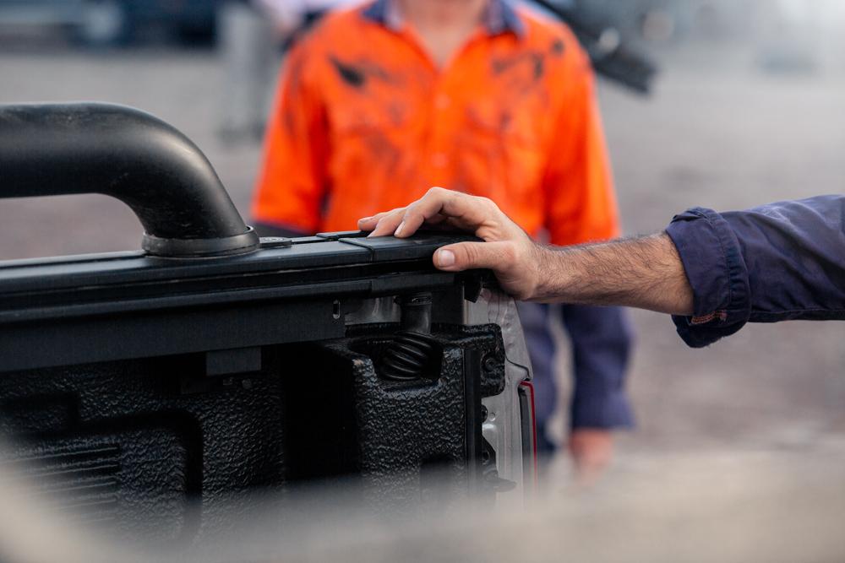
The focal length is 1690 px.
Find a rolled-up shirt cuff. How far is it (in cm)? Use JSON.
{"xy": [710, 277], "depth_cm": 170.0}
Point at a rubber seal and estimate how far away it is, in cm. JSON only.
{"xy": [201, 246], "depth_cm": 135.1}
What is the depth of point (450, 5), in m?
2.485
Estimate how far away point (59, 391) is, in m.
1.334
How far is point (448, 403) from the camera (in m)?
1.408
